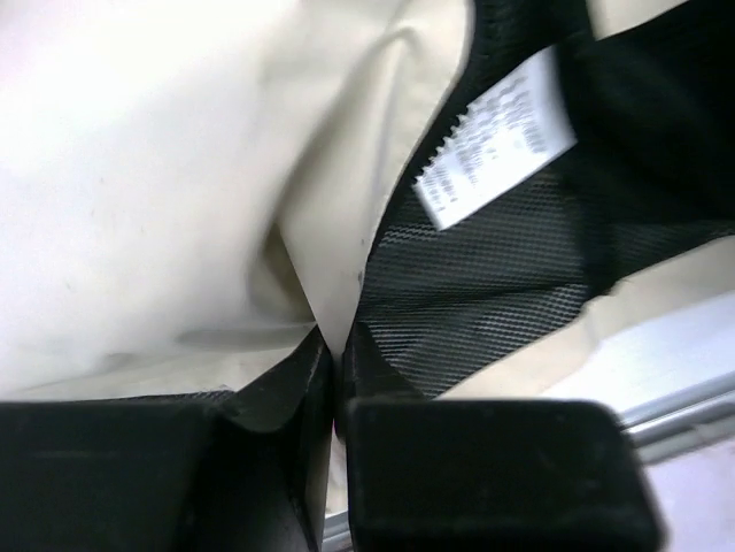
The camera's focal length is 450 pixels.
- Quick check: does the white care label at (496, 138) need to move right to match the stationary gripper's horizontal position?
- No.
- Relative to the white care label at (496, 138), where is the jacket at (149, 208) along the camera's left/right, up/down and forward/back axes? Report lengths in centimeters.
- Left: 12 cm / down: 3 cm / back: 1 cm.
